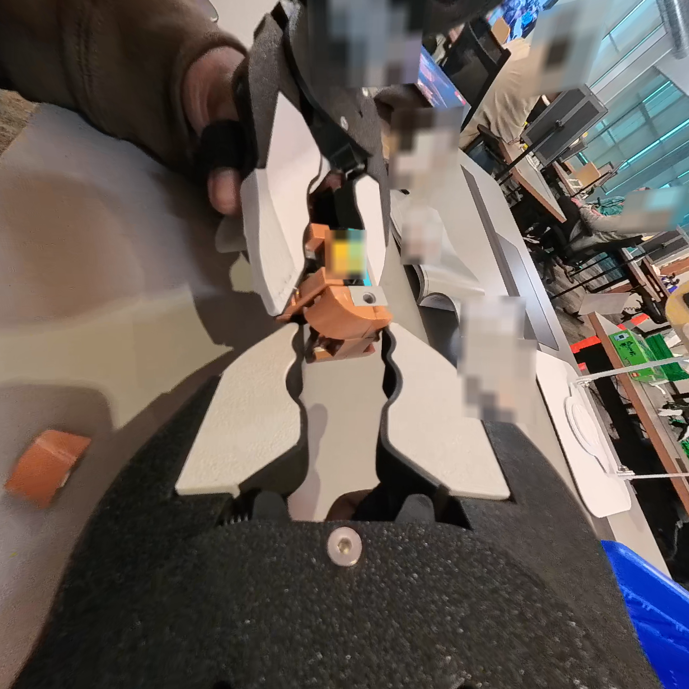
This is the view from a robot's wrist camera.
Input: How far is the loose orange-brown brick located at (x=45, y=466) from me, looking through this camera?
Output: approximately 10.9 cm
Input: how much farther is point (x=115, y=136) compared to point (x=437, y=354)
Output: approximately 8.3 cm
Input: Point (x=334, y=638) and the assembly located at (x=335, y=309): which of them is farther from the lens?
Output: the assembly located at (x=335, y=309)
